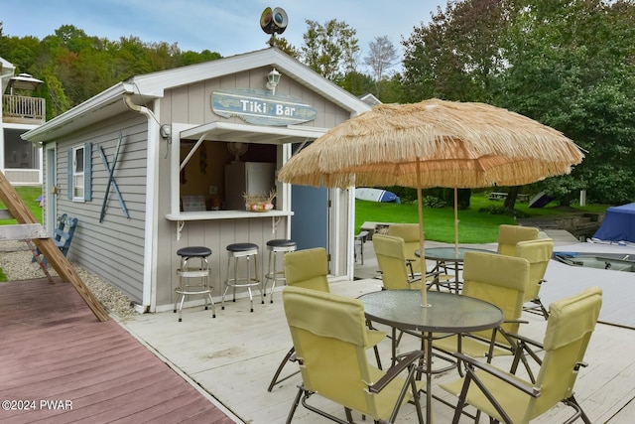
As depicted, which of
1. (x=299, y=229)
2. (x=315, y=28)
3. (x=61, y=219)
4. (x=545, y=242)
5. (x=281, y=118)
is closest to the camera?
(x=545, y=242)

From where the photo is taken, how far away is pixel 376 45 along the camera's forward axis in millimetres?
28391

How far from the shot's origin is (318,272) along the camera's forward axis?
3.50 metres

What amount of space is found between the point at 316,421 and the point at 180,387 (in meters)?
1.07

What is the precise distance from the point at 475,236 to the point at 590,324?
10.6 metres

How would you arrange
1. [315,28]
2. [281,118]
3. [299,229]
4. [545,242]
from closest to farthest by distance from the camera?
1. [545,242]
2. [281,118]
3. [299,229]
4. [315,28]

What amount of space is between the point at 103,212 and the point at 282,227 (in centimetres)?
260

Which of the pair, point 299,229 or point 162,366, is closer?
point 162,366

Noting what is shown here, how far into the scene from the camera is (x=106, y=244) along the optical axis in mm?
6383

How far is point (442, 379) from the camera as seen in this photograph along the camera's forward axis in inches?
130

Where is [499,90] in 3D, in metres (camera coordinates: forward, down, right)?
(16.52, -4.55, 6.84)

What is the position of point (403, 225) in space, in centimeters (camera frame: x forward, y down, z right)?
(571, 18, 112)

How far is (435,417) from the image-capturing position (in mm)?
2768

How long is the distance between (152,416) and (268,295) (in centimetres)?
312

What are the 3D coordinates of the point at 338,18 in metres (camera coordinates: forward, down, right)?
(24.27, -10.68, 1.18)

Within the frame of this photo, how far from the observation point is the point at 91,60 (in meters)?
28.6

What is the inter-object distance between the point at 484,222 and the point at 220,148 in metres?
11.6

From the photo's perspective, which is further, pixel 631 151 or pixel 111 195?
pixel 631 151

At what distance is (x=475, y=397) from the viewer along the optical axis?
223 cm

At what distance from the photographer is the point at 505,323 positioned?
9.68ft

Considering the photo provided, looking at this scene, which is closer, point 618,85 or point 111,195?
point 111,195

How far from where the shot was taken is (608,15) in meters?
16.1

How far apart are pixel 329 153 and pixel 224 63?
323 cm
